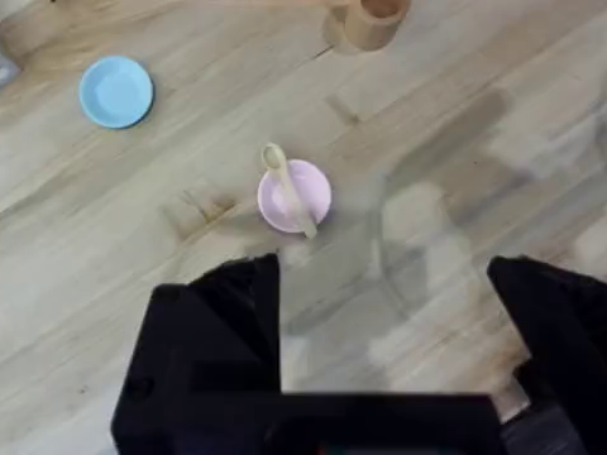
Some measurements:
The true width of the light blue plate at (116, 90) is 8 centimeters.
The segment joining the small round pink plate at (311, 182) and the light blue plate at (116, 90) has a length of 24 centimeters.
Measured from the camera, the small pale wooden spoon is 50 centimeters away.
